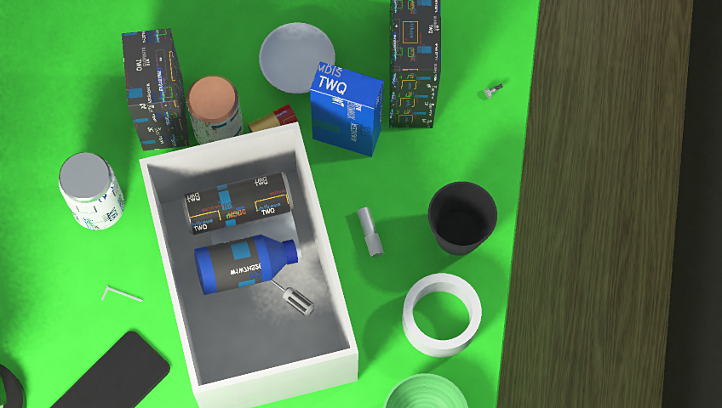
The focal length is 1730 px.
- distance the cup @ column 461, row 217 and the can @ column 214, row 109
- 36 cm
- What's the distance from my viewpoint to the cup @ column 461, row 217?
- 227 cm
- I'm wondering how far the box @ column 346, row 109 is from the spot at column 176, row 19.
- 33 cm
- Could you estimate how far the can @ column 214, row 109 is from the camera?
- 218 cm
